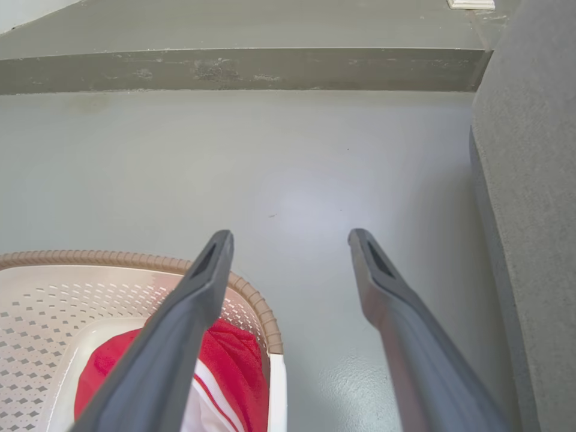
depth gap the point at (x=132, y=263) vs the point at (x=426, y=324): 16.8 cm
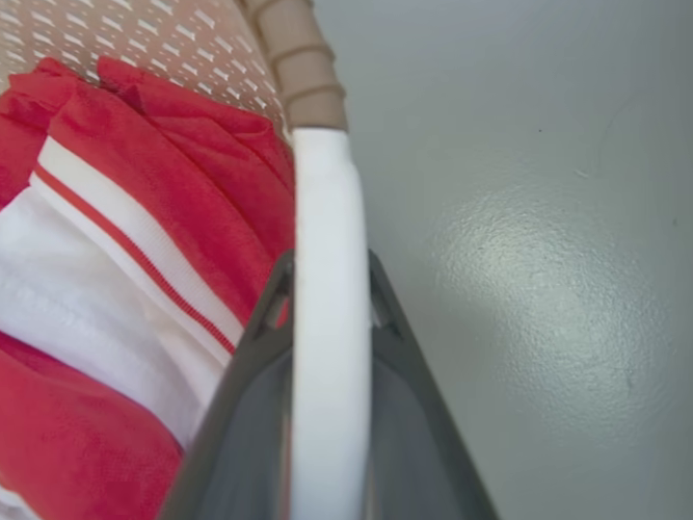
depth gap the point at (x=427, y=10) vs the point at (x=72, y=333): 5.8 cm
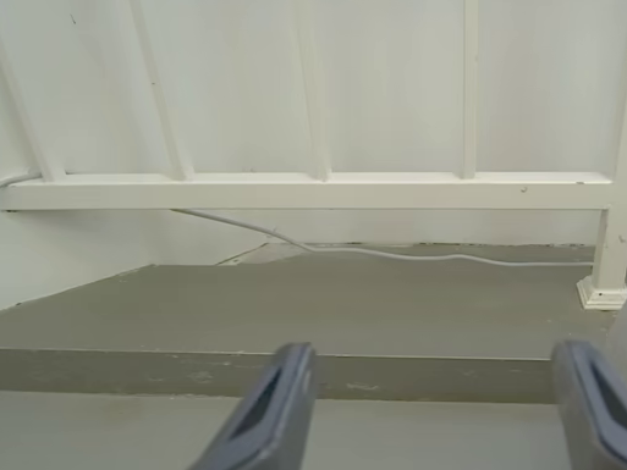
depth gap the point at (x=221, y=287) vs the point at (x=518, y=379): 25.7 cm
